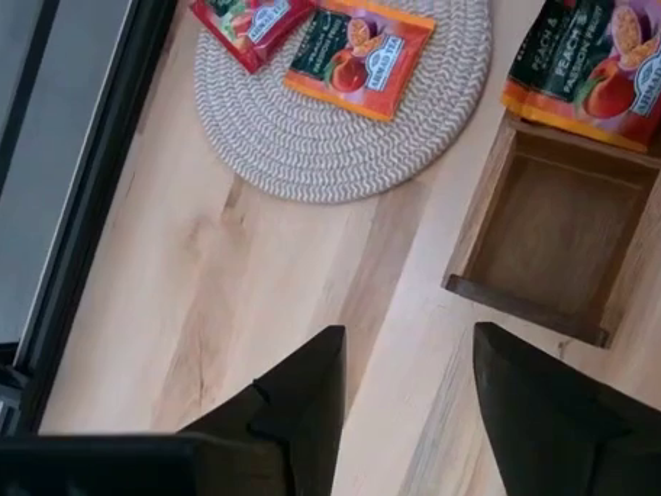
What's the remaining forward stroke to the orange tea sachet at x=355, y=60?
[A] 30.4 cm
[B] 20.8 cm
B
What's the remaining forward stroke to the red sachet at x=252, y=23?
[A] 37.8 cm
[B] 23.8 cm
B
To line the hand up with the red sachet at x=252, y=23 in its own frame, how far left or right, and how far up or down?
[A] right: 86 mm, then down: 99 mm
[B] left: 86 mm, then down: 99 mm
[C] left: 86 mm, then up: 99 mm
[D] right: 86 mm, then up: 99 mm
C
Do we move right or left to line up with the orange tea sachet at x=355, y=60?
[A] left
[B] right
A
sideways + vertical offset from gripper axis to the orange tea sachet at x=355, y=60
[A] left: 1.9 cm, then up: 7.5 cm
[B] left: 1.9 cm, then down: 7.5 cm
A
